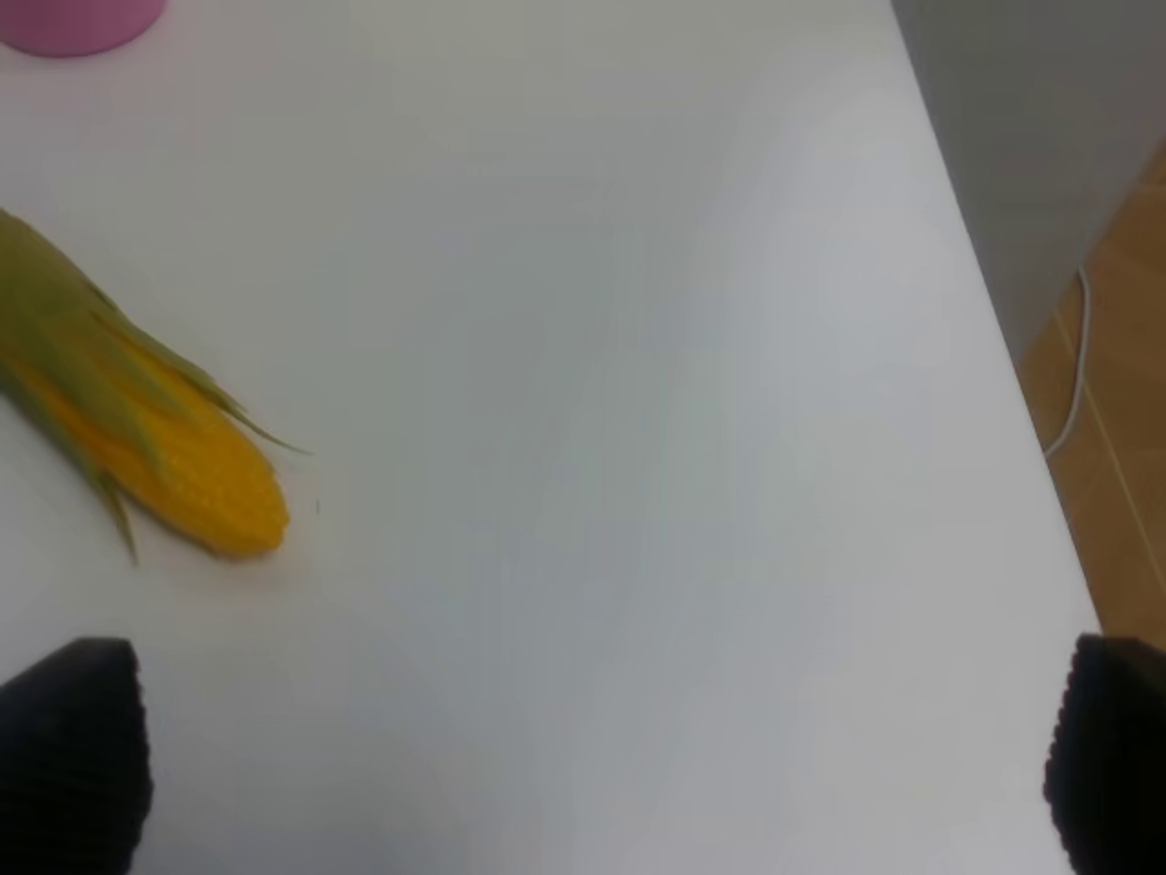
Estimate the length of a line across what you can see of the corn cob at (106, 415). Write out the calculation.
Actual size ≈ 5.2 cm
Edge pixels: (70, 458), (167, 347)
Apparent size = √((167 - 70)² + (458 - 347)²) = 147 px
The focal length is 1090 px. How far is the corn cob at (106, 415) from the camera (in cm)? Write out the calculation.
Distance = focal length · actual size / apparent size = 1090 · 5.2 / 147 = 38.6 cm
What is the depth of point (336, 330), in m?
0.441
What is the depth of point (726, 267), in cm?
46.5
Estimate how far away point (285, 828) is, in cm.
34.2
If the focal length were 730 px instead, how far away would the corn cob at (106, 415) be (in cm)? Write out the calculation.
Distance = focal length · actual size / apparent size = 730 · 5.2 / 147 = 25.8 cm
